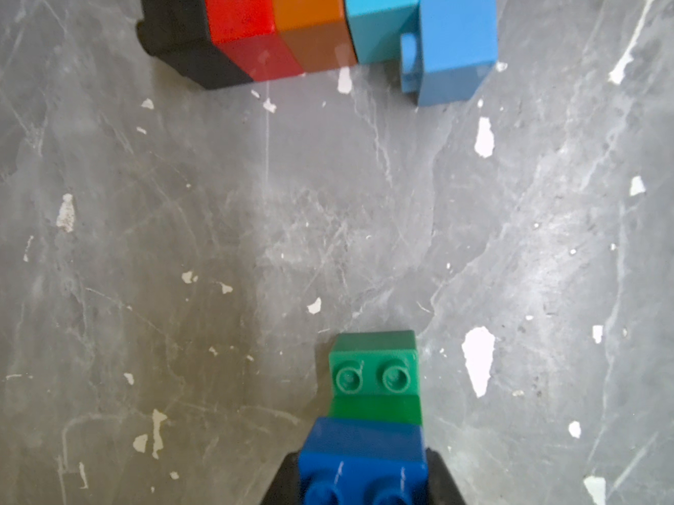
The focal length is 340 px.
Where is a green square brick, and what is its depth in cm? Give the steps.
Position in the image: (373, 359)
Edges: (329, 367), (417, 363)
Size in the image = sqrt((417 - 329)**2 + (367 - 363)**2) = 88 px
Physical size ~ 3.0 cm
Depth = focal length * physical size / size in the image = 340 * 3.0 / 88 = 11.6 cm
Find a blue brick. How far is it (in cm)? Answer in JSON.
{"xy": [362, 459], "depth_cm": 8.1}
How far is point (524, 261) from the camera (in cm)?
12.7
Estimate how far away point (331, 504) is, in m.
0.081
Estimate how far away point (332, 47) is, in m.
0.107
